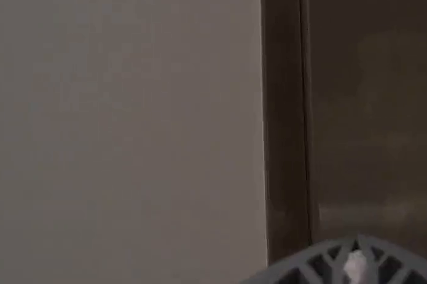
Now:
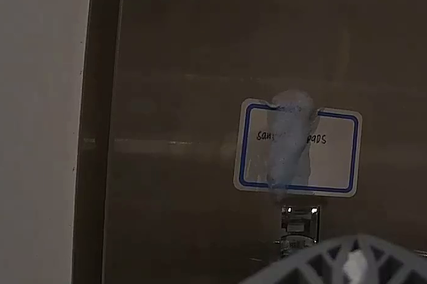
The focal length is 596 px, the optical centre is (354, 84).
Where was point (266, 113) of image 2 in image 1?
out of view
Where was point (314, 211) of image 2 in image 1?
out of view
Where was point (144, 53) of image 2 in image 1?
[340, 132]
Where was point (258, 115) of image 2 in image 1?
out of view
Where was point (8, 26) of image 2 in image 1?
[182, 117]
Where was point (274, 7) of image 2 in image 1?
out of view
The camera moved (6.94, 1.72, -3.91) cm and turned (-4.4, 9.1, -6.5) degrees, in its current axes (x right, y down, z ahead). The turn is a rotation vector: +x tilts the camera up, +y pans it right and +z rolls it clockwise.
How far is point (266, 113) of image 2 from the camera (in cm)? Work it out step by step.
Same point in image 1: out of view, so can't triangulate
Estimated depth: about 39.3 cm
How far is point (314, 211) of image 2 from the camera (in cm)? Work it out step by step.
Same point in image 1: out of view, so can't triangulate
Estimated depth: about 40.1 cm
